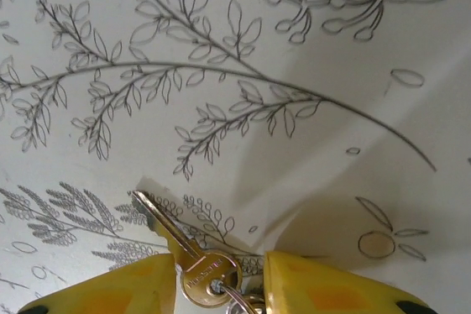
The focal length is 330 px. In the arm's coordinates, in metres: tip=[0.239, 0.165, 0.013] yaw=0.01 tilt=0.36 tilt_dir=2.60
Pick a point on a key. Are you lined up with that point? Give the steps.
Key: pixel (202, 266)
Spot straight below the gripper: (221, 265)
Error right in the picture ~ -0.005 m
Error up in the picture ~ -0.001 m
Picture right, in the arm's axes = (cos(yaw), sin(yaw)) = (cos(0.01), sin(0.01)) = (1.000, 0.010)
Picture up, in the arm's axes = (-sin(yaw), cos(yaw)) = (-0.010, 1.000)
Move = error right * picture right + error up * picture up = -0.005 * (1.000, 0.010) + (-0.001) * (-0.010, 1.000) = (-0.005, -0.001) m
New position = tip + move = (0.239, 0.165) + (-0.005, -0.001) = (0.234, 0.164) m
Length of the move = sqrt((-0.005)**2 + (-0.001)**2) = 0.005 m
Lined up (within 0.02 m)? 0.005 < 0.02, so yes
